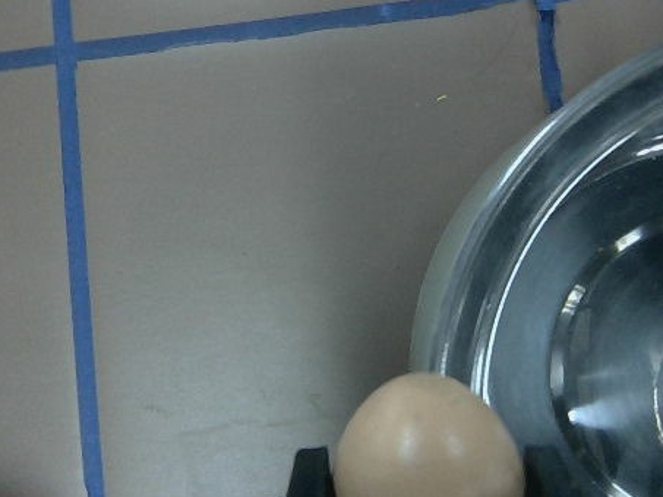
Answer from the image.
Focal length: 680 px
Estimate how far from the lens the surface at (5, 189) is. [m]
approximately 0.360 metres
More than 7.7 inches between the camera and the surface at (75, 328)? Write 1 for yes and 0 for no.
1
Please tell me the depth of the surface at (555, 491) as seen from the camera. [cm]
approximately 13.2 centimetres
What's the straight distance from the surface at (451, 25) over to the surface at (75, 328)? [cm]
approximately 24.2 centimetres
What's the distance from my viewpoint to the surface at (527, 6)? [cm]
approximately 32.6 centimetres
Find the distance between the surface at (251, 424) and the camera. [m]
approximately 0.340 metres
